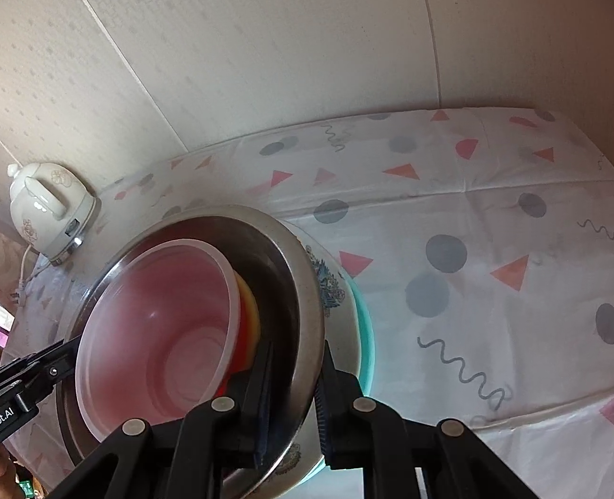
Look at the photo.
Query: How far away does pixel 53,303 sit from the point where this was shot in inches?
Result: 12.6 inches.
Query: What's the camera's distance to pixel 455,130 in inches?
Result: 10.8 inches.
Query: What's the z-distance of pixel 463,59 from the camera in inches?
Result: 11.3 inches.
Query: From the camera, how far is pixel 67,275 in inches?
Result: 13.6 inches.
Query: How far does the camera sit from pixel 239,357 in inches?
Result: 4.0 inches.
